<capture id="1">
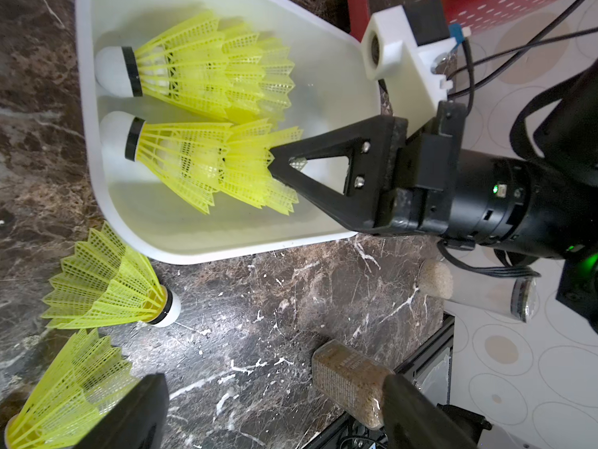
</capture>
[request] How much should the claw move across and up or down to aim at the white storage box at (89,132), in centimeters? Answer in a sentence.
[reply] For the TCP to aim directly at the white storage box at (89,132), the required in-plane correction is 8.5 cm to the left and 7.2 cm up.
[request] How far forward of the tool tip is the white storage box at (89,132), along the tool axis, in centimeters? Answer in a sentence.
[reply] In the pointing direction, the distance still to close between the jaws and the white storage box at (89,132) is 6.8 cm.
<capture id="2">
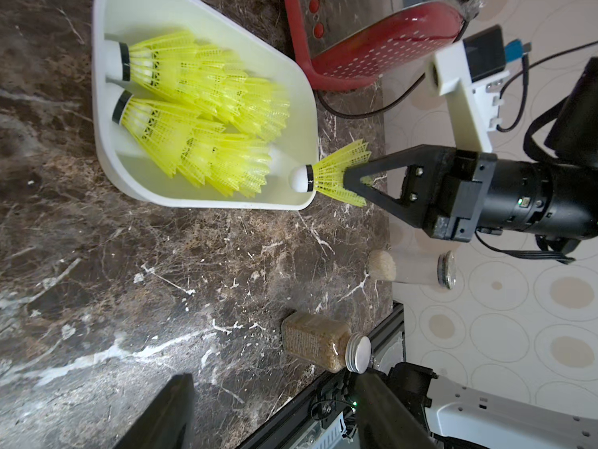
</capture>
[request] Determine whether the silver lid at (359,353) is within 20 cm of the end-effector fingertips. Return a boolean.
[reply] False
